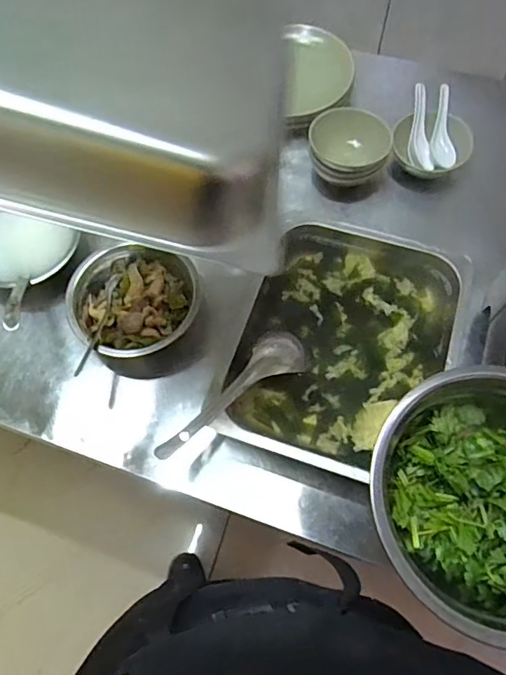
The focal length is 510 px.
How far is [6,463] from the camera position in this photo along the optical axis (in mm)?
1411

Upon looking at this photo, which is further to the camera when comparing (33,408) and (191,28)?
(191,28)

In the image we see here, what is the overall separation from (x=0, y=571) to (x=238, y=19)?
1.765 m

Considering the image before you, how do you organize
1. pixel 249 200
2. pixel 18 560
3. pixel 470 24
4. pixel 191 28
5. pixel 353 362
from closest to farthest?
pixel 249 200 → pixel 353 362 → pixel 18 560 → pixel 470 24 → pixel 191 28

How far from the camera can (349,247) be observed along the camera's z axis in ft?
2.327

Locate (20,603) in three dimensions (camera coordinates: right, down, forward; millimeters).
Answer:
(-600, 686, 1303)

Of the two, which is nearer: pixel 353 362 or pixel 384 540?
pixel 384 540

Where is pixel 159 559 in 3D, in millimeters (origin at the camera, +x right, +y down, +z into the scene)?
(-251, 596, 1364)

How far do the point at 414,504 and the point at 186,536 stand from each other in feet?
3.652

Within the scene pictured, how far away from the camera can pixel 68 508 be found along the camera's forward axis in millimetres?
1412

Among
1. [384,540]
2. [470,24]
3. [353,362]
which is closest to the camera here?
[384,540]

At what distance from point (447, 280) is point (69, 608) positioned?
4.132 feet

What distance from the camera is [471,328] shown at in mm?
716

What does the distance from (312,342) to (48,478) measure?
1074 millimetres

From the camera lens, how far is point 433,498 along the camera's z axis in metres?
0.368

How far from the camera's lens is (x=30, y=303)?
2.336 feet

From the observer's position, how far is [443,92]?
2.509 ft

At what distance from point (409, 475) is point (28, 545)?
1.311 metres

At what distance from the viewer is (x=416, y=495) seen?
1.209ft

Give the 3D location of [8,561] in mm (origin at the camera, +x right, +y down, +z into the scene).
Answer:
(-645, 592, 1331)

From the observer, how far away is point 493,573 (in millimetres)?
346

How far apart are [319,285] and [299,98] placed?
1.051 ft

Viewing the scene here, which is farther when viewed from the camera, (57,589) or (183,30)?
(183,30)
